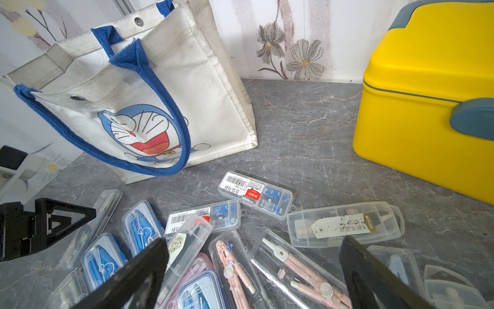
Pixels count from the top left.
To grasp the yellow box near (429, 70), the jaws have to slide right.
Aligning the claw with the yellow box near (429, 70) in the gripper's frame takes 16 cm to the right and 8 cm up.
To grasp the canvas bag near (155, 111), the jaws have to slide left.
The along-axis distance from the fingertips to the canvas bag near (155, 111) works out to 17 cm.
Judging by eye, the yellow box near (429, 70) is 15 cm from the camera.
